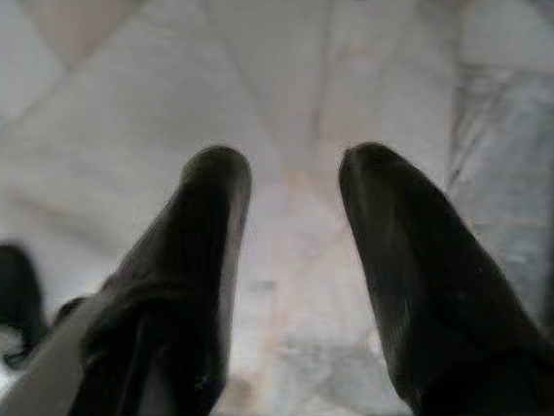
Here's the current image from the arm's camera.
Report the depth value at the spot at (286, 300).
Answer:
About 65.7 cm.
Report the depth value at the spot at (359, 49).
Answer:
About 65.8 cm.
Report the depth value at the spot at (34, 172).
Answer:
About 60.0 cm.
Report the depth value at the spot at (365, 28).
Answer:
About 65.9 cm.
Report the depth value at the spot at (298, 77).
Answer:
About 64.7 cm.
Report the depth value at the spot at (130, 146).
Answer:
About 61.6 cm.
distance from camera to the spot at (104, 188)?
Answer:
About 61.1 cm.
